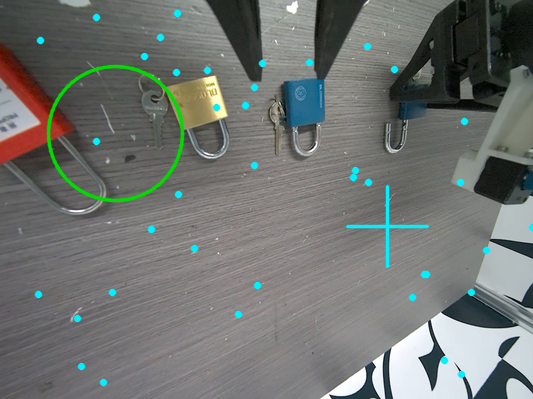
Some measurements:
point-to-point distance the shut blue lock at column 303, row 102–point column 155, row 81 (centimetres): 11
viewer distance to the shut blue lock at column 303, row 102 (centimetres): 19
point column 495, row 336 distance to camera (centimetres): 51
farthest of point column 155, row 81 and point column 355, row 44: point column 355, row 44
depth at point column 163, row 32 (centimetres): 15
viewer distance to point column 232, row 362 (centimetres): 27
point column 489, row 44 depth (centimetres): 14
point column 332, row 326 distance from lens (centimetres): 34
